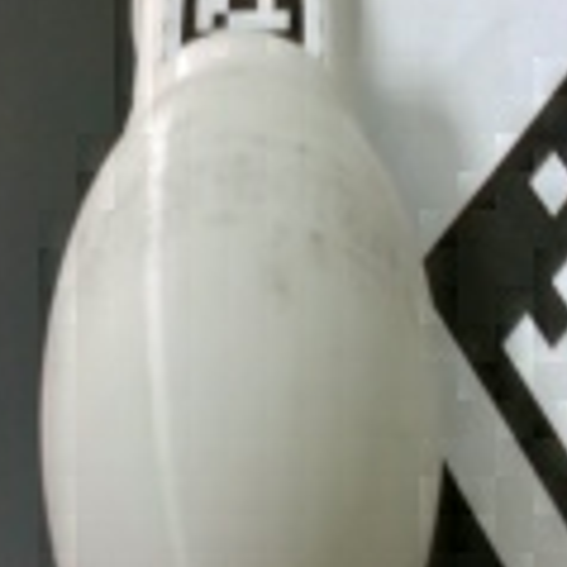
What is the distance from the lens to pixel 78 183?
0.564 feet

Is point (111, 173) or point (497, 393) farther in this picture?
point (497, 393)

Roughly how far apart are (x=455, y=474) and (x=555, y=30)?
0.060 m

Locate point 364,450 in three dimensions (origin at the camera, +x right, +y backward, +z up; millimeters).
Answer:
(10, -91, -11)

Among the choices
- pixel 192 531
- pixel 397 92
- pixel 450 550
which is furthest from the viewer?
pixel 397 92

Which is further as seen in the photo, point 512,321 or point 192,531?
point 512,321

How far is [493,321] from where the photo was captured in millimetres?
144

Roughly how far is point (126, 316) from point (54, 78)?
103 millimetres

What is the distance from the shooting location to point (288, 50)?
11.4cm

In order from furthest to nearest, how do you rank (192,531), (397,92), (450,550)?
(397,92) → (450,550) → (192,531)

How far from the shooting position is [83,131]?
17.6 cm

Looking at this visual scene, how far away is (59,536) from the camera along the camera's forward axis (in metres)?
0.099

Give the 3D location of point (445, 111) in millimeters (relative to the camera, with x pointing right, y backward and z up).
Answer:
(34, -160, 20)

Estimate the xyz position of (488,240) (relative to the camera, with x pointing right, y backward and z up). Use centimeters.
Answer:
(4.0, -15.0, 0.5)

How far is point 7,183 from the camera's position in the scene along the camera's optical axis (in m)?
0.175

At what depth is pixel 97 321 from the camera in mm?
94

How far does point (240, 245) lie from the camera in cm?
9.0

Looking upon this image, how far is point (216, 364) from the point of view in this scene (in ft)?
0.289

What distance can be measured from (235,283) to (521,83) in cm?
9.1

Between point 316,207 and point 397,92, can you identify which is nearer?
point 316,207

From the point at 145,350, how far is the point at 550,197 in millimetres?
92

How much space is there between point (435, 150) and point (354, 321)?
0.237 ft

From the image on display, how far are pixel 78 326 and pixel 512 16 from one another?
107 mm
